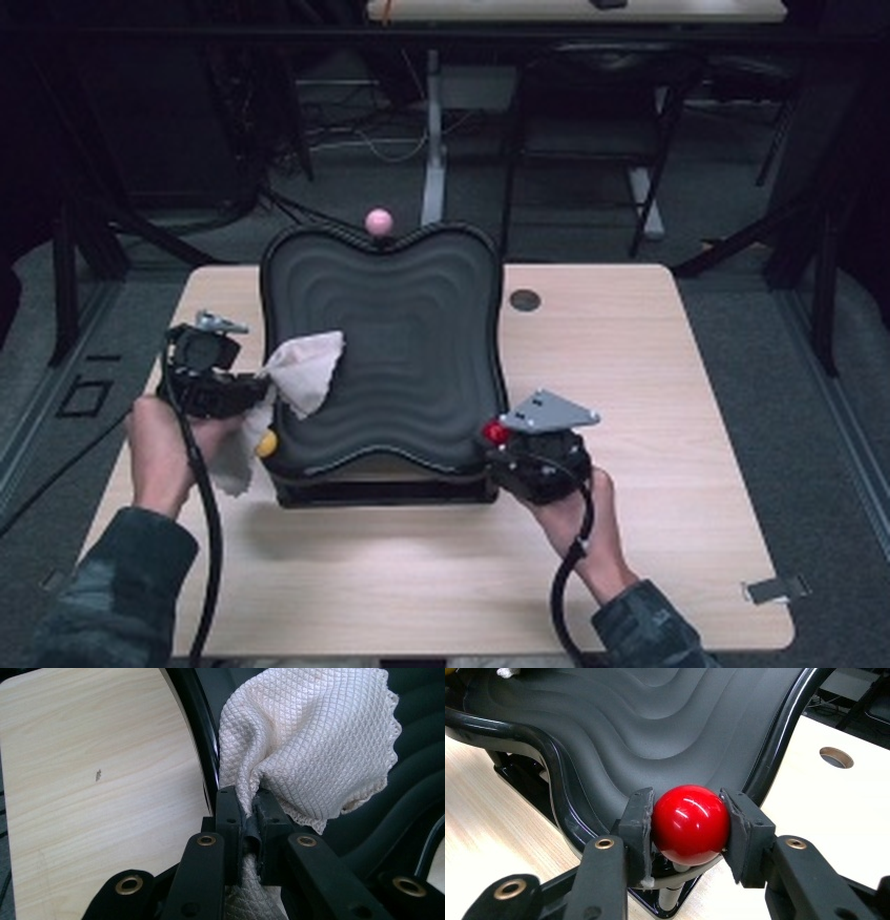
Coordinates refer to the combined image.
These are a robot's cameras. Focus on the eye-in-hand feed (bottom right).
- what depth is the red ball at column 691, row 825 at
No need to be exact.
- 3 in
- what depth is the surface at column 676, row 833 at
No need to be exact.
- 3 in
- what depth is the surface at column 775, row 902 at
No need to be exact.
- 3 in
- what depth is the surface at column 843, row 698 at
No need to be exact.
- 62 in
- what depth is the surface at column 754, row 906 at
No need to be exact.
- 8 in
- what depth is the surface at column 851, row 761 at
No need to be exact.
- 14 in
